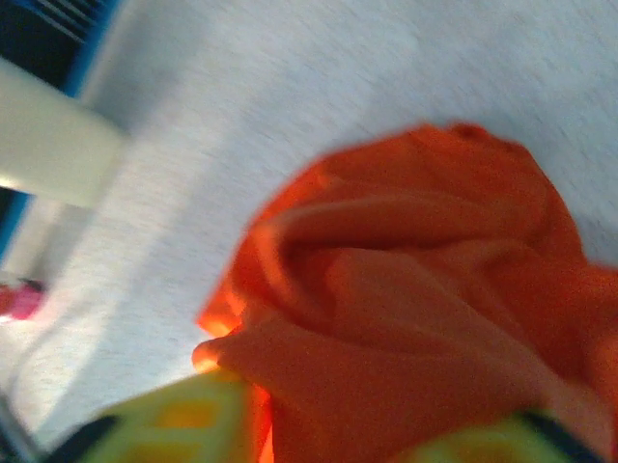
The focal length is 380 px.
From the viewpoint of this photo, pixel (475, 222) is 9 in away.
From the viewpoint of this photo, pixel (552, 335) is 8 in away.
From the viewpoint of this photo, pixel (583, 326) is 8 in away.
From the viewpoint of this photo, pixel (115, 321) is 16 in away.
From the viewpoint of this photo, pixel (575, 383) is 7 in away.
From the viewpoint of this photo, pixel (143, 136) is 19 in away.
